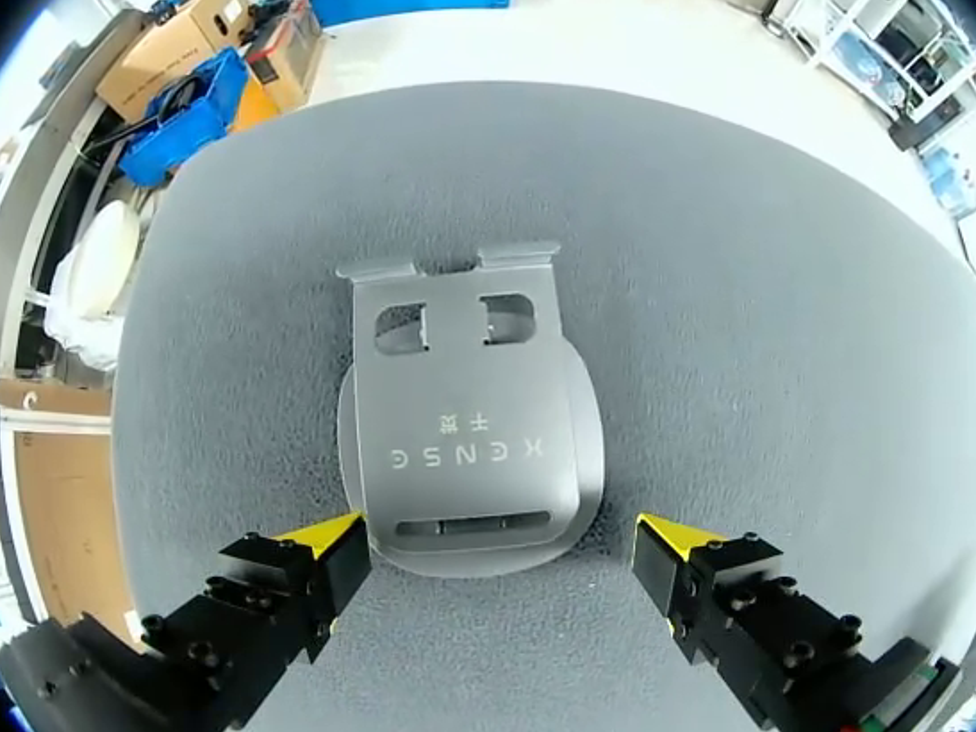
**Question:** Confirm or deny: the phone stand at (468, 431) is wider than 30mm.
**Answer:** yep

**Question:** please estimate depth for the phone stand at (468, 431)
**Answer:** 98mm

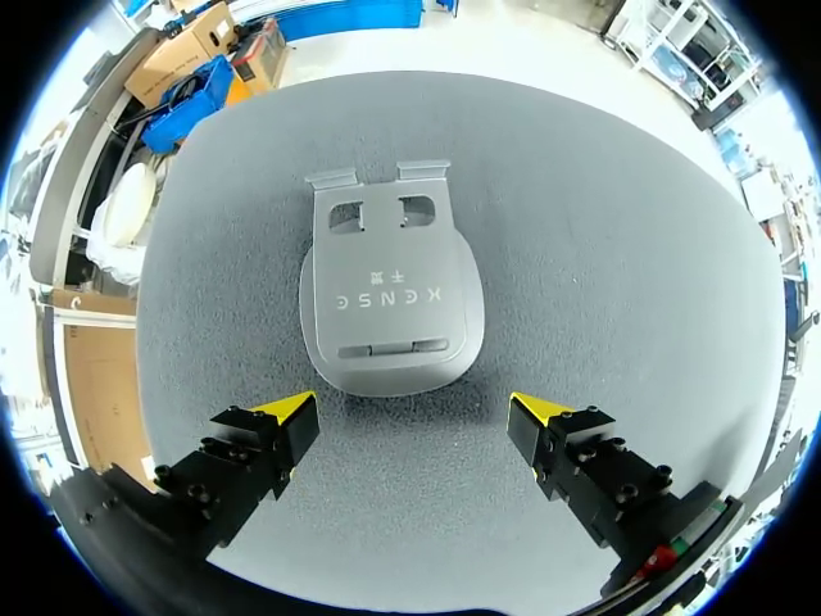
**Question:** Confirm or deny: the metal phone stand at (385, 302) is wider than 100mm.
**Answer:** nope

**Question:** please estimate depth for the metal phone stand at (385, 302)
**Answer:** 103mm

